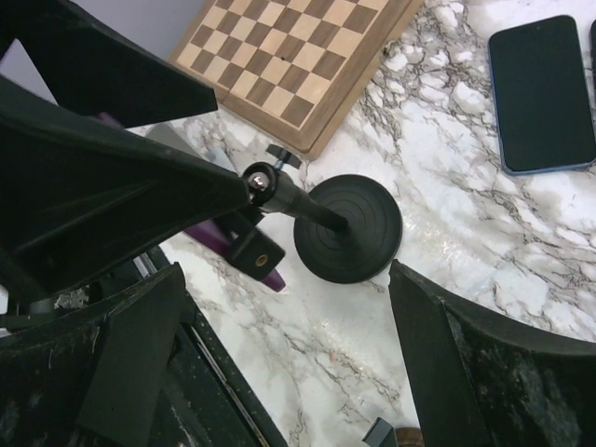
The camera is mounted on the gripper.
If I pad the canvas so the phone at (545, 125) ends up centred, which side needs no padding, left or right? left
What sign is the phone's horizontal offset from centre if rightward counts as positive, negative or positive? positive
